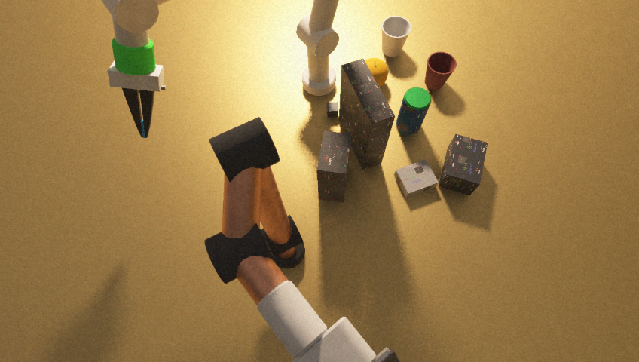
Relative to the camera, the box at (333,166) sits at a depth of 78.0 cm.
The camera sees the can at (413,110) at a depth of 89.4 cm.
The cube at (332,109) appears at a camera distance of 99.9 cm.
The vector from the box at (333,166) to the can at (413,110) has a length of 26.4 cm.
From the look of it, the spot at pixel (411,19) is 116.4 cm from the camera.
The distance separating the cube at (332,109) and the spot at pixel (484,352) is roughly 66.4 cm.
Measured in 3D, the distance from the spot at pixel (382,124) to the spot at pixel (423,94) is 19.3 cm.
From the viewpoint of this photo, the spot at pixel (382,124) is 77.8 cm away.
